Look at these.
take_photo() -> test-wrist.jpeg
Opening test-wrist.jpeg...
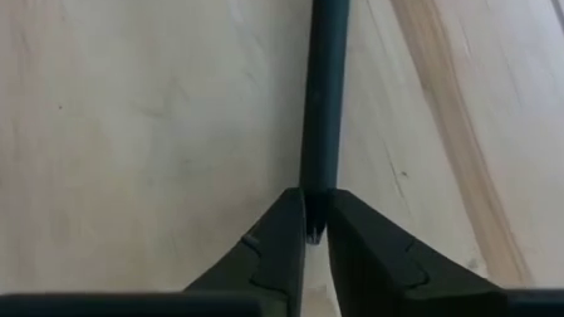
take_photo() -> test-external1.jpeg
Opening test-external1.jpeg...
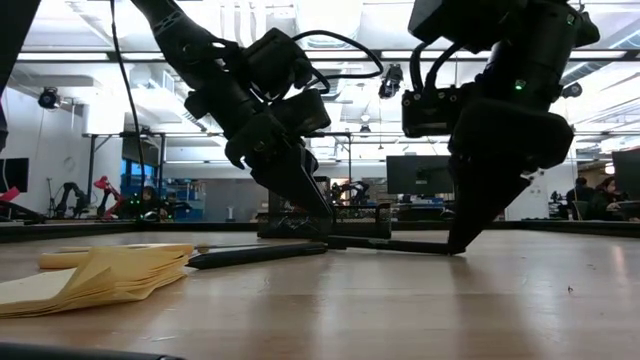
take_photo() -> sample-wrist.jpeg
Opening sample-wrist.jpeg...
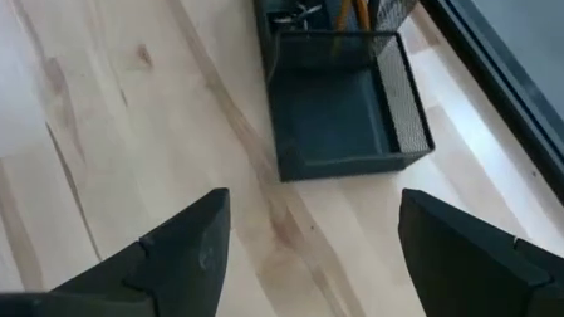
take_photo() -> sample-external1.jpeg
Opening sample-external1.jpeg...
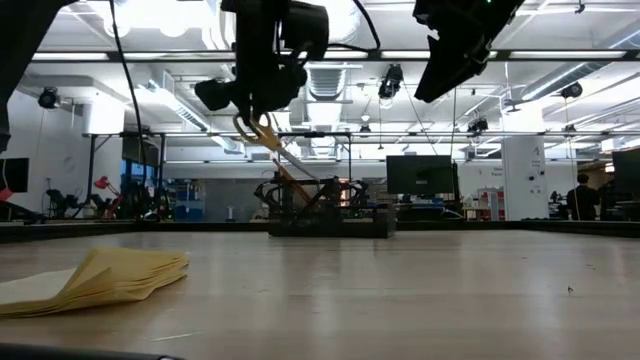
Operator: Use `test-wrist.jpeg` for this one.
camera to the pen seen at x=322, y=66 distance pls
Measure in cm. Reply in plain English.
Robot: It's about 10.2 centimeters away.
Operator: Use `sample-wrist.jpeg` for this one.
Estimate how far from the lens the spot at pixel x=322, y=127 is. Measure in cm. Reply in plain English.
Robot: I'd say 33.4 centimeters.
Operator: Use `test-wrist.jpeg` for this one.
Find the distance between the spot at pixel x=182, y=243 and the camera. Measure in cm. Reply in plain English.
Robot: The depth is 10.9 centimeters.
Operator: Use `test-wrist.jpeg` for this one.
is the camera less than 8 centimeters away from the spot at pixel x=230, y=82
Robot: nope
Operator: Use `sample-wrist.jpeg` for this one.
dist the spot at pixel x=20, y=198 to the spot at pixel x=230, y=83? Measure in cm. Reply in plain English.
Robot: About 16.8 centimeters.
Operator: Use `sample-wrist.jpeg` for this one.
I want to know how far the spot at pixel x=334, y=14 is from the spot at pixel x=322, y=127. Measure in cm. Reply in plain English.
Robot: Approximately 10.3 centimeters.
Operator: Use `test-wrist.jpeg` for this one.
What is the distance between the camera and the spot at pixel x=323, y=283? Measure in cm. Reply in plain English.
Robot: Roughly 10.9 centimeters.
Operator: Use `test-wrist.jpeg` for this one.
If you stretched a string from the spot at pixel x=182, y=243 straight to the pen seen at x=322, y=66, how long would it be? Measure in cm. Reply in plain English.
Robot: Best guess: 5.9 centimeters.
